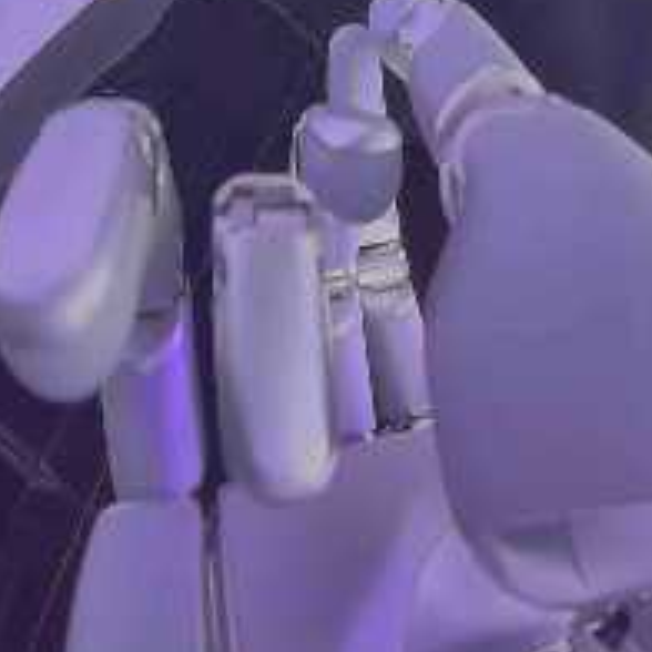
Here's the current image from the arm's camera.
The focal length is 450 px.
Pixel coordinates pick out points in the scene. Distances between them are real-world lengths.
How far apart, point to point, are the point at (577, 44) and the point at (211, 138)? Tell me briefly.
Around 90.0 cm, point to point.
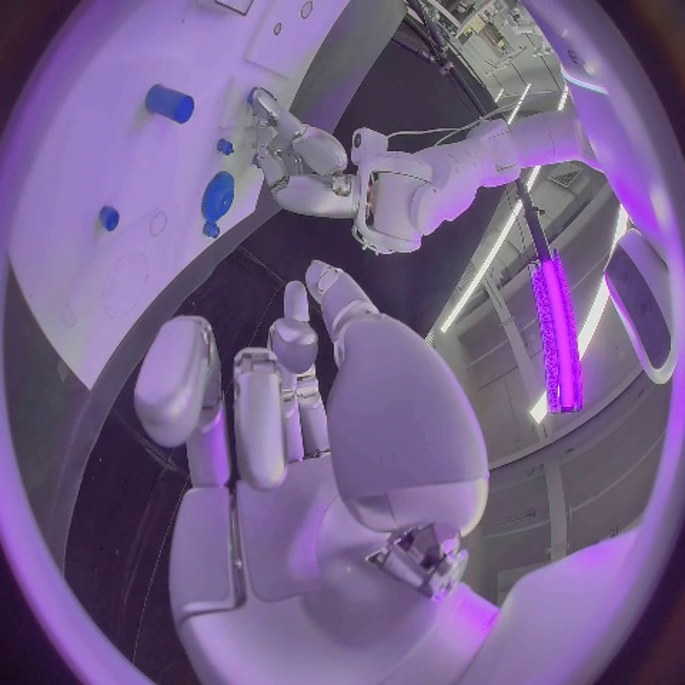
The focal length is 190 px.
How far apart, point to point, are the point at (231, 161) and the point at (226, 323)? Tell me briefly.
Around 72.2 cm, point to point.
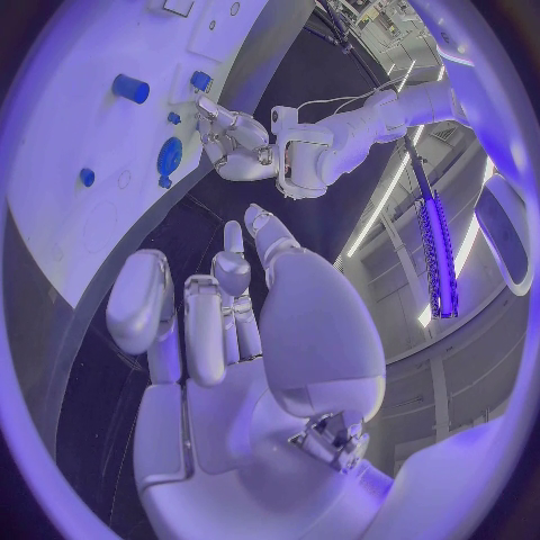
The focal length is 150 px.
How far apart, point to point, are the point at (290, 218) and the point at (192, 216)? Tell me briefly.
Around 70.8 cm, point to point.
